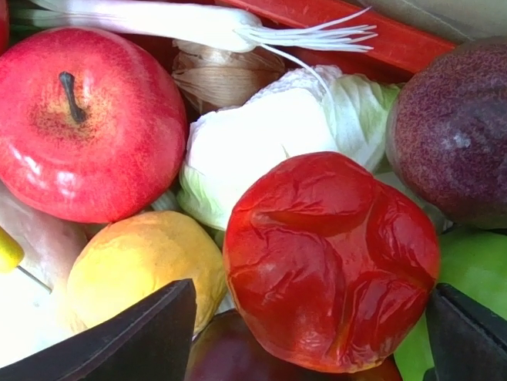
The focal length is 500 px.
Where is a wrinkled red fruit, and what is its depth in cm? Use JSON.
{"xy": [333, 254], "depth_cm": 11.5}
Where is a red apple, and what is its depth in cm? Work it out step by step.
Pixel: (82, 117)
Opposite edges: (83, 28), (83, 222)
Span in pixels = 222 - 28 = 194 px
Physical span ≈ 7.4 cm
Depth = focal length × physical span / span in pixels = 500 × 7.4 / 194 = 19.1 cm
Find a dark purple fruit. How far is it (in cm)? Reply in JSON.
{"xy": [500, 140], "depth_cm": 13.3}
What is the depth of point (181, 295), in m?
0.133
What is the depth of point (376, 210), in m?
0.120
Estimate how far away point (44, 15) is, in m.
0.206
